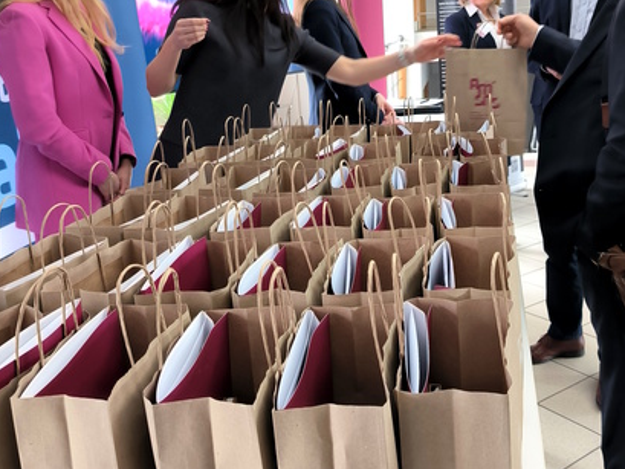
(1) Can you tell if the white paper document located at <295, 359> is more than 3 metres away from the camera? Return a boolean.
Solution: False
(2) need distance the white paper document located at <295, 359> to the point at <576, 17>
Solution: About 2.44 metres.
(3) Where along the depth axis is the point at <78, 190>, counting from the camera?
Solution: 2.73 metres.
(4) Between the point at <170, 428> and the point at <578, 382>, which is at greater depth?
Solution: The point at <578, 382> sits farther back.
